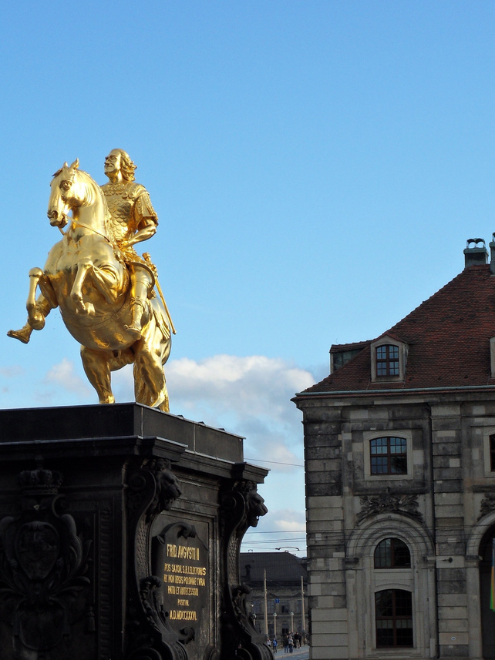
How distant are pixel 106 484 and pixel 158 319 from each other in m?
2.90

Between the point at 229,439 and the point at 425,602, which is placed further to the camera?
the point at 425,602

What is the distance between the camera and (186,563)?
1385 cm

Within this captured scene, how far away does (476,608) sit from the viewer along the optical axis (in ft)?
162

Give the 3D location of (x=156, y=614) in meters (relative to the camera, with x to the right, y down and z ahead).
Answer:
(-0.87, 2.76, 12.54)

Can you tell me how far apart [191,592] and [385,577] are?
37529 millimetres

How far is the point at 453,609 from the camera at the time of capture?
49.5 m

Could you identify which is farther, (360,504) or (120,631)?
(360,504)

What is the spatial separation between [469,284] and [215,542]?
42520mm

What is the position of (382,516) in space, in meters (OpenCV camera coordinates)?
(5.27, 7.27, 50.82)

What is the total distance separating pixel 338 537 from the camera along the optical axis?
51022 mm

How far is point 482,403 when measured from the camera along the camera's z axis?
50.4 metres

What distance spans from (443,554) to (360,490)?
4022 millimetres

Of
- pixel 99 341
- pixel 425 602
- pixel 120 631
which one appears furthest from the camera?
pixel 425 602

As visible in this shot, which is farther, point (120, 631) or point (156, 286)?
point (156, 286)

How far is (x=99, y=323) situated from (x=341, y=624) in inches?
1495

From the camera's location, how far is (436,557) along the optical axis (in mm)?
49952

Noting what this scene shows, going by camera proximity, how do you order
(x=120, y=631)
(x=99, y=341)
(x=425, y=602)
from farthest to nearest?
(x=425, y=602)
(x=99, y=341)
(x=120, y=631)

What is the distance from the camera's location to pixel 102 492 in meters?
12.8

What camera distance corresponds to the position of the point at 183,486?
45.7 feet

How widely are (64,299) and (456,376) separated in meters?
38.0

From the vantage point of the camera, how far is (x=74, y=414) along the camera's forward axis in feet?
42.8

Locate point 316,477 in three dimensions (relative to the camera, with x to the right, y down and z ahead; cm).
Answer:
(273, 582, 5152)
